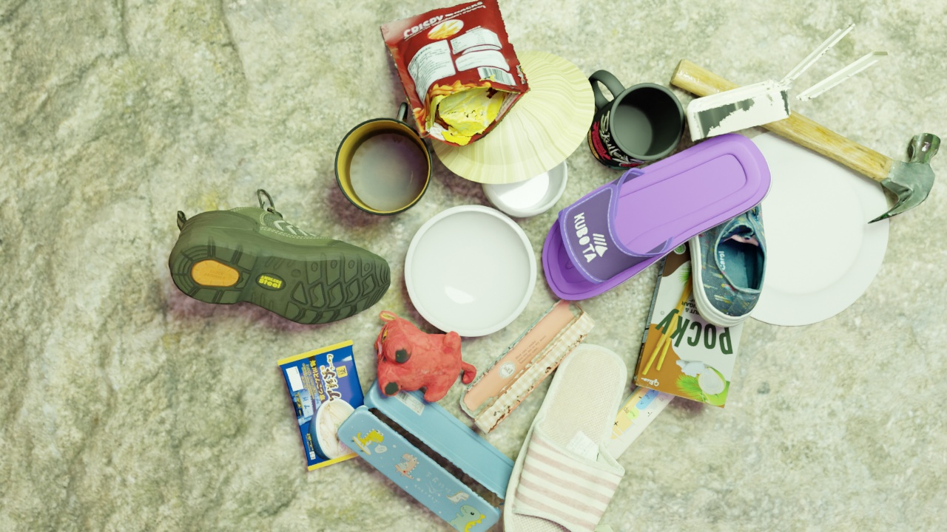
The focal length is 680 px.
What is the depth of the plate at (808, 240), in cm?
82.4
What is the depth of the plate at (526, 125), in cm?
73.5
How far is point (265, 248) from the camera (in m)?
0.705
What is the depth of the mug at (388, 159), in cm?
75.0
